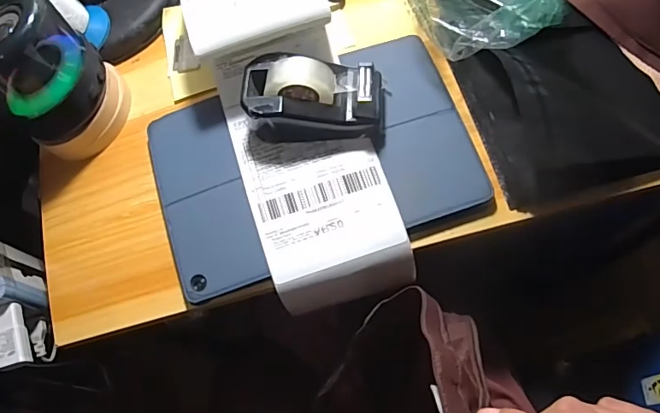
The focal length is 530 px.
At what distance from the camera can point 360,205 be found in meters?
0.379

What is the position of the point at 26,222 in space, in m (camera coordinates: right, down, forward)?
(-0.335, 0.007, 0.511)

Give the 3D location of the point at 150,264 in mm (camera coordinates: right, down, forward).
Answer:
(-140, 42, 389)

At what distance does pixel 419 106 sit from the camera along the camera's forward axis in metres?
0.401

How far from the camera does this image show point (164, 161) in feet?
1.344

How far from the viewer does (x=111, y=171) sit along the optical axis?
1.374ft

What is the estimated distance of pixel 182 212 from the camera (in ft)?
1.285

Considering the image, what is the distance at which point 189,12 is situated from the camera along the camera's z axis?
356 mm

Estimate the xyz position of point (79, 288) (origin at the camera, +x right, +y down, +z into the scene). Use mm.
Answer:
(-204, 60, 389)

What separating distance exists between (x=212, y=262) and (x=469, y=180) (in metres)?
0.198

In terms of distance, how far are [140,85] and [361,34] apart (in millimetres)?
200

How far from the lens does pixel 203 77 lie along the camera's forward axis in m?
0.438

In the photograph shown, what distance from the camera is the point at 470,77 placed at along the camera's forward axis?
16.11 inches

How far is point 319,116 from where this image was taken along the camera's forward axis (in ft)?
1.218

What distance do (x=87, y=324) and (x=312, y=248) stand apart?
19.1 centimetres
